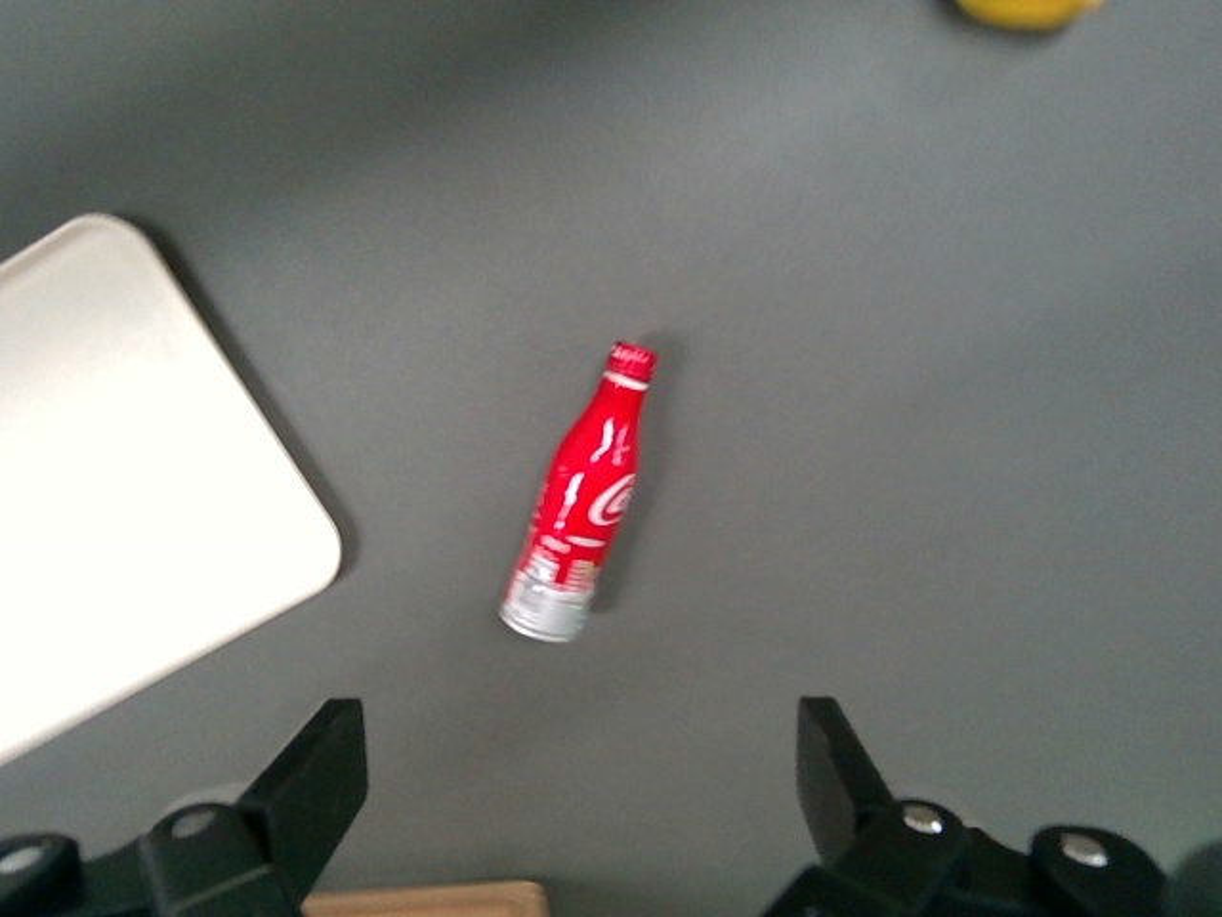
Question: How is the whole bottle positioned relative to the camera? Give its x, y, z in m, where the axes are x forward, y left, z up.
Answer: (0.419, 0.022, -0.020)

